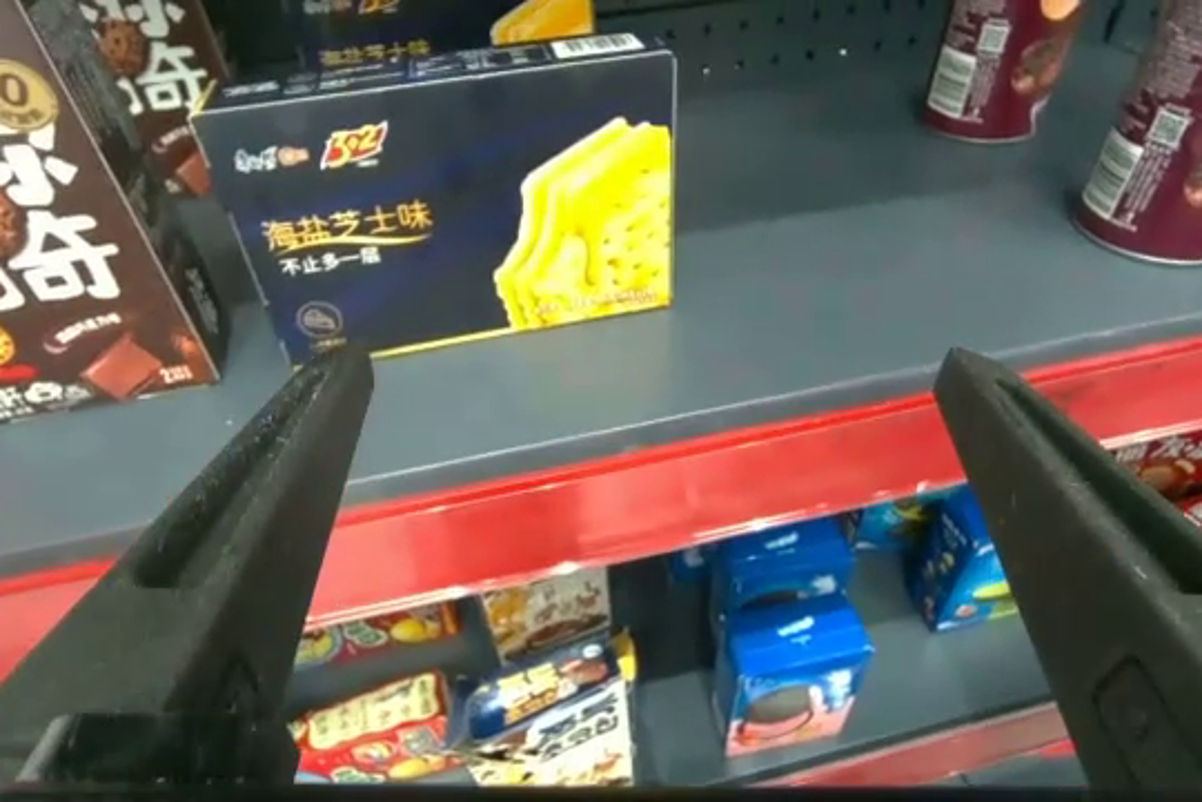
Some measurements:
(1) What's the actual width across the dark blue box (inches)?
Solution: 4.1 inches
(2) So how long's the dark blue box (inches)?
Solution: 6.1 inches
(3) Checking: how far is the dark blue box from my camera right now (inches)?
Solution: 10.3 inches
